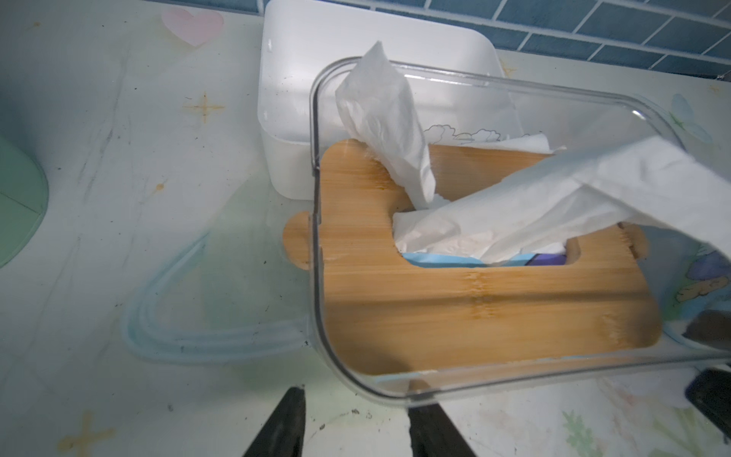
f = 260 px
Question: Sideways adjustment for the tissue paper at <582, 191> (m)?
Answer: 0.076m to the right.

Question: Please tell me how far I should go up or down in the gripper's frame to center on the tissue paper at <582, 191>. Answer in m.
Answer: 0.064m up.

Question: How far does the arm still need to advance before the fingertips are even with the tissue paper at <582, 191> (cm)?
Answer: 2.2cm.

